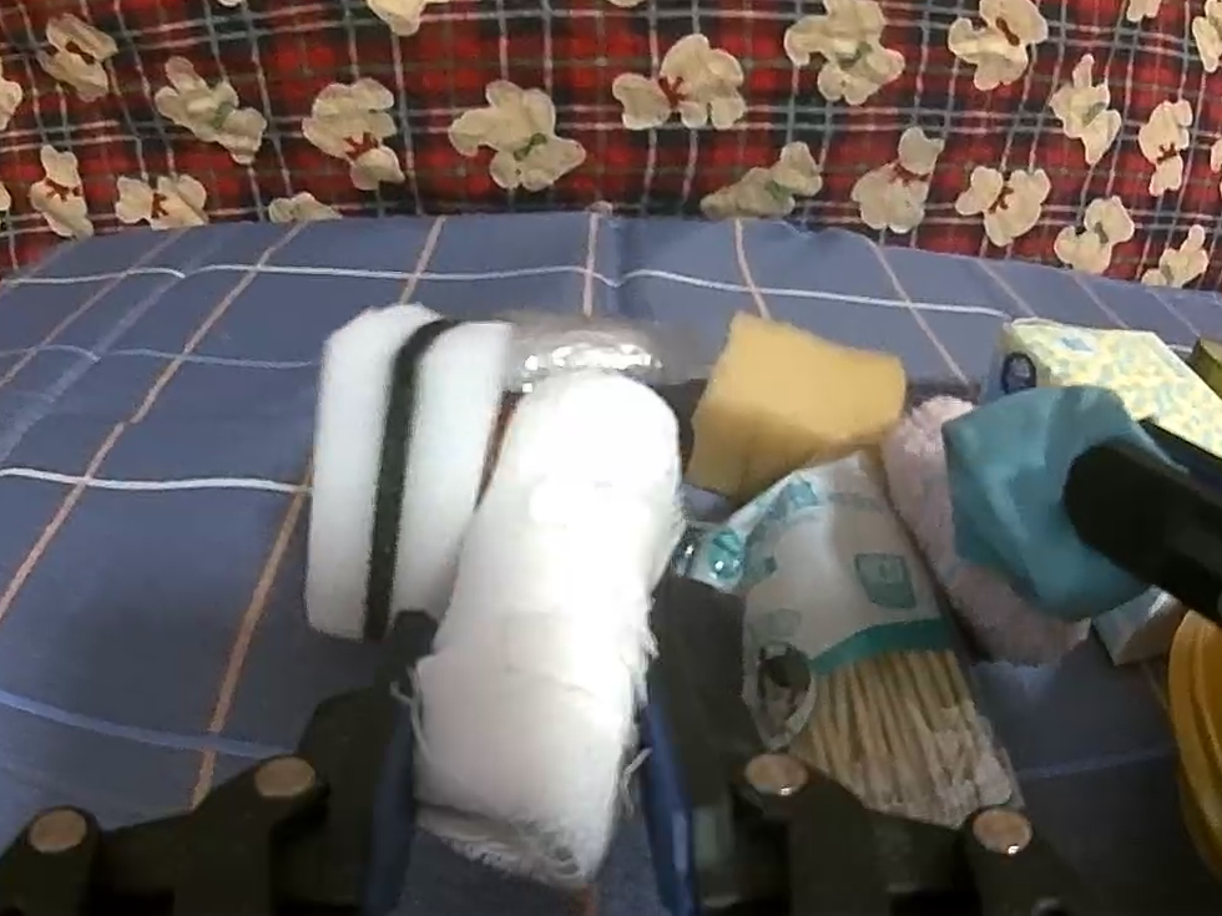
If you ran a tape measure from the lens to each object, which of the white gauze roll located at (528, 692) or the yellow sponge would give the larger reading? The yellow sponge
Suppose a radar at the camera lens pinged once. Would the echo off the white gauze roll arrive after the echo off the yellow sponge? No
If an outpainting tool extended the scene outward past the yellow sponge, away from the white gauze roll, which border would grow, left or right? Right
